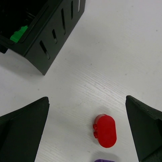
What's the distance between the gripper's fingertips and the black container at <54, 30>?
13.8 cm
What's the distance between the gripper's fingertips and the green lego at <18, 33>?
19.3 cm
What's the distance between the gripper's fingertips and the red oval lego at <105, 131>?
14.4 cm
